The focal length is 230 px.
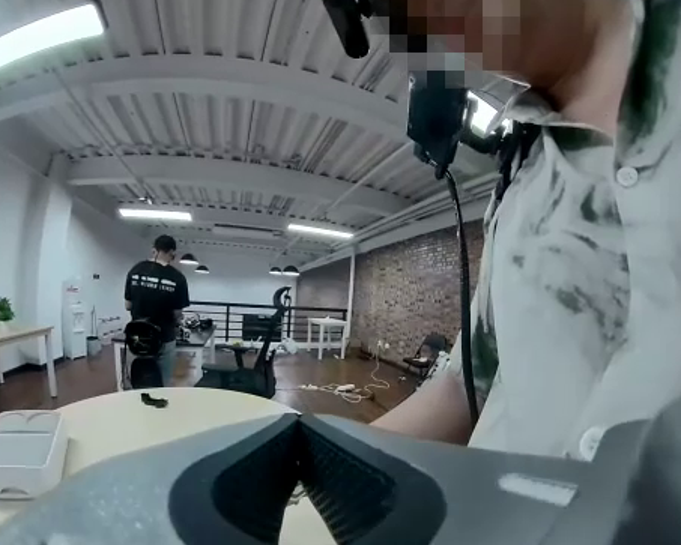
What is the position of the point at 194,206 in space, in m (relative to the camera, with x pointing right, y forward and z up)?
(-2.835, 3.937, 1.432)

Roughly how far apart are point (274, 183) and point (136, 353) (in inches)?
100.93

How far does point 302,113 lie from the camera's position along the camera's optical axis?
2.01 metres

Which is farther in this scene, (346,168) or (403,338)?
(403,338)

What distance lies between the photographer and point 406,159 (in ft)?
9.08

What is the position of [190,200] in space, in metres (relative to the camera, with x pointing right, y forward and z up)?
(-2.799, 3.736, 1.498)

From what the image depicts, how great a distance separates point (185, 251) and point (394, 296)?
173.57 inches

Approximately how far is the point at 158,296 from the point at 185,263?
3.71m

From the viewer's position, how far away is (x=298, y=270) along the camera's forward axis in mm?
5104

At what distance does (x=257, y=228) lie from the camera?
4.61 meters

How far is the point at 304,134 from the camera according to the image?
2327 mm

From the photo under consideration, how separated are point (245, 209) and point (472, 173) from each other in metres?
3.92

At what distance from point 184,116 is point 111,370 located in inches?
126.98

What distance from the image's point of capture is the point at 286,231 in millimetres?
4659

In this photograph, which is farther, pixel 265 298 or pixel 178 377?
pixel 265 298

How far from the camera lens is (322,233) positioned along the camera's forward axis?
405.0 centimetres

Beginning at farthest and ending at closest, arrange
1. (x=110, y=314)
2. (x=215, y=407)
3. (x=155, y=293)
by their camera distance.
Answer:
1. (x=110, y=314)
2. (x=155, y=293)
3. (x=215, y=407)

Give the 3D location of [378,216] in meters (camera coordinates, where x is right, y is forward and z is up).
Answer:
(0.752, 4.593, 1.103)

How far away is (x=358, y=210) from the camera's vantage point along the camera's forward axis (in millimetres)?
4359

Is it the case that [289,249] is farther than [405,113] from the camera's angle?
Yes

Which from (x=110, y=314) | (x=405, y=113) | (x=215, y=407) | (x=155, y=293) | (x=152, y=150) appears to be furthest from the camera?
(x=110, y=314)

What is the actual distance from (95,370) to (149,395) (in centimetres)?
277.1

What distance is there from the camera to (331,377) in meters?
3.17
